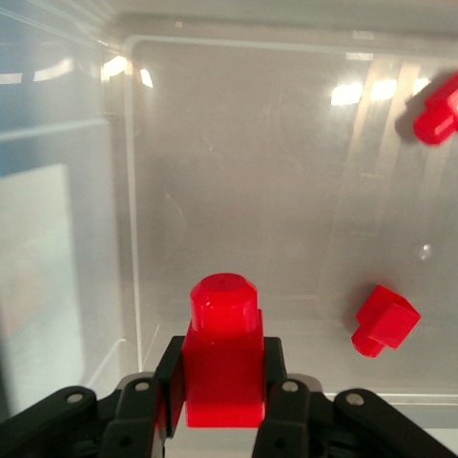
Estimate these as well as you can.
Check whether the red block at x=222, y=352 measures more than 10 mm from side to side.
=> yes
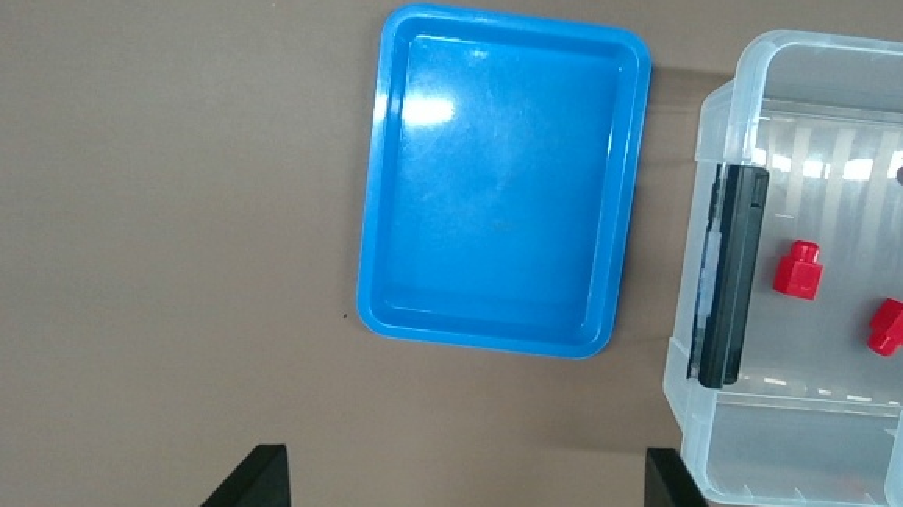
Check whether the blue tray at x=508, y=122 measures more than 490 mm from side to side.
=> no
